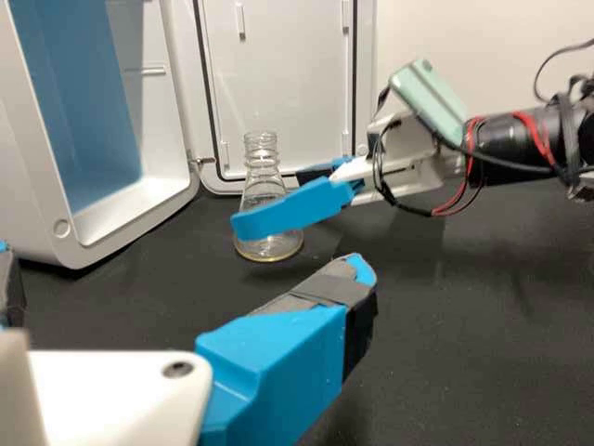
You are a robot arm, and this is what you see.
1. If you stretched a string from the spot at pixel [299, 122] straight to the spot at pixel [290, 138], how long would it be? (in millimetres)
~28 mm
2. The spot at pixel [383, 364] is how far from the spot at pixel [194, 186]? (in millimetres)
~422 mm
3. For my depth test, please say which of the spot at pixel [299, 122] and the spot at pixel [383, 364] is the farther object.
the spot at pixel [299, 122]
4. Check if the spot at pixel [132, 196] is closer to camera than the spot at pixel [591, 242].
no
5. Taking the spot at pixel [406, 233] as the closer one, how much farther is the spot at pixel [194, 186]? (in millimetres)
~132 mm
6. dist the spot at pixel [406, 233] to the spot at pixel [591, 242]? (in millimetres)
~192 mm
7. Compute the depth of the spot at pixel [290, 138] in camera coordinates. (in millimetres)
~623 mm
